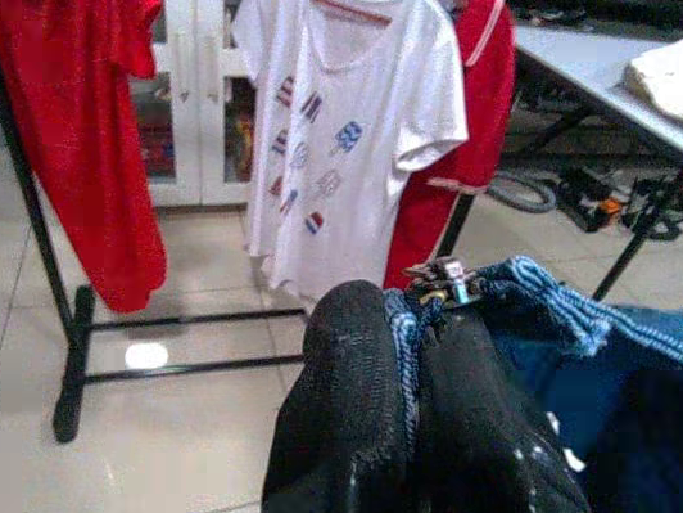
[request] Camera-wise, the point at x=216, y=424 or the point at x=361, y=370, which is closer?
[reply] The point at x=361, y=370.
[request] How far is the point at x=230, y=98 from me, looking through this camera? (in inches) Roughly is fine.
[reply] Roughly 47 in.
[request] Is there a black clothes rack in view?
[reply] Yes.
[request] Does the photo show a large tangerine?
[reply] No.
